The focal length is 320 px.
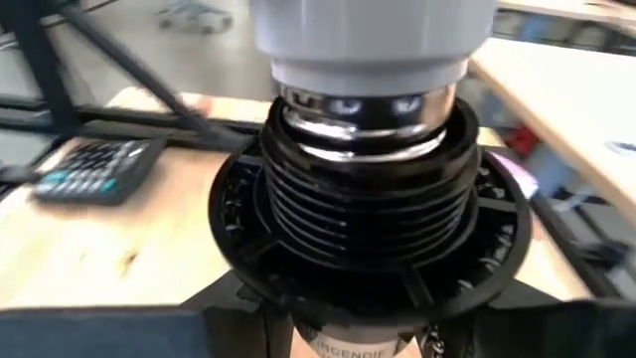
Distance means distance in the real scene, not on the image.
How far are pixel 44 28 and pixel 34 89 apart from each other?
0.293ft

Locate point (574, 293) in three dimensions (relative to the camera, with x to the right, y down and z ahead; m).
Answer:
(0.301, 0.136, 0.368)

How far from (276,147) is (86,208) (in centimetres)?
41.5

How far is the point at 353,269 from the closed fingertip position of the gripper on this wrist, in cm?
4.6

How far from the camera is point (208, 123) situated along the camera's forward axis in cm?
47.0

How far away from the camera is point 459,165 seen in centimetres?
6.2

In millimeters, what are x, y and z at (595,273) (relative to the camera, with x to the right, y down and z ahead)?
(334, 116, 378)

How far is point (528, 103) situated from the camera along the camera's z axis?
603 mm

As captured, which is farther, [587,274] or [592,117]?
[592,117]

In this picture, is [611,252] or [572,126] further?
[572,126]

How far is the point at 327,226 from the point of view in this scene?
2.51 inches

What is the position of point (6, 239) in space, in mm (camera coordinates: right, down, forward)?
(-328, 66, 335)

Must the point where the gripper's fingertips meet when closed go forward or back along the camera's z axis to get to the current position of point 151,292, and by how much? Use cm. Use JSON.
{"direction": "forward", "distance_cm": 20.0}

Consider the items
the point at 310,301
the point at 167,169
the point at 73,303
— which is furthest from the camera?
the point at 167,169

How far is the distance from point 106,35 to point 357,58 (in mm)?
459

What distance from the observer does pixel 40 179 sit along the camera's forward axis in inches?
15.33

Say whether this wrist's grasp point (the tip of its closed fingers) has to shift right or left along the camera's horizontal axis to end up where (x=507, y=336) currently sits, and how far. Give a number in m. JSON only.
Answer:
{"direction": "right", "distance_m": 0.020}

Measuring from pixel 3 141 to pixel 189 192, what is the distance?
0.943 ft

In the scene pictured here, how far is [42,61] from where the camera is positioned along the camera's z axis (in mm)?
403

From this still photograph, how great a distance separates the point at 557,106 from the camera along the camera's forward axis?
608 millimetres

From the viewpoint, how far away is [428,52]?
5.0 cm

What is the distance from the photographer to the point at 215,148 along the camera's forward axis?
19.14 inches

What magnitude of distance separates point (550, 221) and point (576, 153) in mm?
137

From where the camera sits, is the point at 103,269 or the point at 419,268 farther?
the point at 103,269

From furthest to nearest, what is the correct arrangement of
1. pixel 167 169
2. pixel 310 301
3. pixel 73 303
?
pixel 167 169 → pixel 73 303 → pixel 310 301

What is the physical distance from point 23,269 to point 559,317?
0.426 meters

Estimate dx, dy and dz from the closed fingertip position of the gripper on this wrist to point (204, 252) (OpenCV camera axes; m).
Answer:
(-0.135, 0.065, 0.244)
